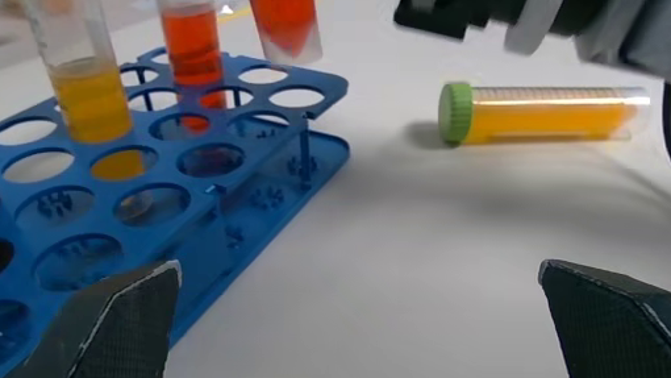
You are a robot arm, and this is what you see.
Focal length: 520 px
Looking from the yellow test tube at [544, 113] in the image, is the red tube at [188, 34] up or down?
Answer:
up
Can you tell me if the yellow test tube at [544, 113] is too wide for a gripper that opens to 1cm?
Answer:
yes
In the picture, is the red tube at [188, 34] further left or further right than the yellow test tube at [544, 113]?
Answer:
left
